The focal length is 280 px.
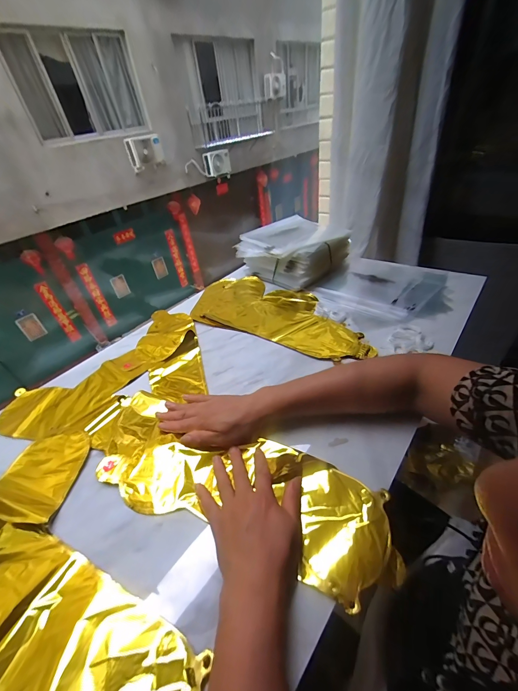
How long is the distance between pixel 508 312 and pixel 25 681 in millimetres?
1607

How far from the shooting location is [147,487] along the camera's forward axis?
13.90 inches

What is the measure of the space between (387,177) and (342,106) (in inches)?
10.49

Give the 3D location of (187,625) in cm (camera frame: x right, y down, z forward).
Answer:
(-6.7, 26.3, 25.1)

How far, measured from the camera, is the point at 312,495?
1.084ft

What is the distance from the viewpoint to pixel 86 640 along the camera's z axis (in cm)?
24.6

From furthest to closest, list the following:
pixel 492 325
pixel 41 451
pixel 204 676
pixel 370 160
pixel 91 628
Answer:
pixel 492 325
pixel 370 160
pixel 41 451
pixel 91 628
pixel 204 676

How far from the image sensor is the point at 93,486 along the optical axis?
367 millimetres

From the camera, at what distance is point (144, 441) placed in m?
0.41

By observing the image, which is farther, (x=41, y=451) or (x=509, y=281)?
(x=509, y=281)

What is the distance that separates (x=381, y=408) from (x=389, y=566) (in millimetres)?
175

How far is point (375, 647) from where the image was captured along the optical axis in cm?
34.9

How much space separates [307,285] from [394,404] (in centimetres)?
41.9

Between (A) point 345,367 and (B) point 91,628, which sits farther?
(A) point 345,367

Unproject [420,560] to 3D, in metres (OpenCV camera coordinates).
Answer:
(0.228, 0.304, 0.384)

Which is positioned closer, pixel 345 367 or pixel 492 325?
pixel 345 367

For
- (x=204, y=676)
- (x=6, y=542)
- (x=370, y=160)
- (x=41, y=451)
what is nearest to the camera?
(x=204, y=676)

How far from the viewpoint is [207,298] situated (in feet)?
2.46

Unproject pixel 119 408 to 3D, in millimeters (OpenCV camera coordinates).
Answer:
(-233, 108, 468)

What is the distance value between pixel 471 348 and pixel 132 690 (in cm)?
160.6

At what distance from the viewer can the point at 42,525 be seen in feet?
1.08

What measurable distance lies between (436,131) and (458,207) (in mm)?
479

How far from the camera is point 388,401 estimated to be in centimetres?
37.2
